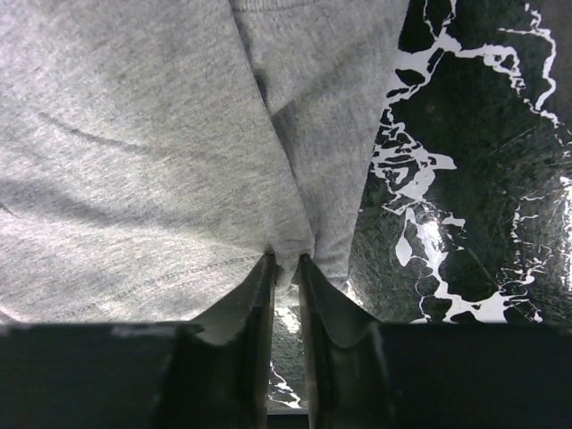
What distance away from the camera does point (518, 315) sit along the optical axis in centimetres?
15.5

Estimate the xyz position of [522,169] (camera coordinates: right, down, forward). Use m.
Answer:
(0.074, -0.016, 0.110)

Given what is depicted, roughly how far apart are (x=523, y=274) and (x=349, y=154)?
0.297ft

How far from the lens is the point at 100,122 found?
0.105m

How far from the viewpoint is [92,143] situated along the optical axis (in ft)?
0.359

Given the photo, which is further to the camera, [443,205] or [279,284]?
[279,284]

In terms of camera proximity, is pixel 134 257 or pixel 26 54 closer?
pixel 26 54

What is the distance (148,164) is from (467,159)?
10.3cm

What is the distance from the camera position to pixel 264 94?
0.099m

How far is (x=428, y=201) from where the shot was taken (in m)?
0.124

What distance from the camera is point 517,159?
0.357 feet

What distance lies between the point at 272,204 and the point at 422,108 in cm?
5.6

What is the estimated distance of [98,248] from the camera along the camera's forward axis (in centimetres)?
13.9

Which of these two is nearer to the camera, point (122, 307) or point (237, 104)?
point (237, 104)

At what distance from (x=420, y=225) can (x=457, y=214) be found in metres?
0.013

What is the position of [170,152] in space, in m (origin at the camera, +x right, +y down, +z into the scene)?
(-0.038, -0.021, 0.110)

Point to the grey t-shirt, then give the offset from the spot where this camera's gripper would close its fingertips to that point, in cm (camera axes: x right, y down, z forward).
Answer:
(134, 134), offset (-4.6, -4.5, -4.2)

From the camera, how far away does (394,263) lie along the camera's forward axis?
146mm
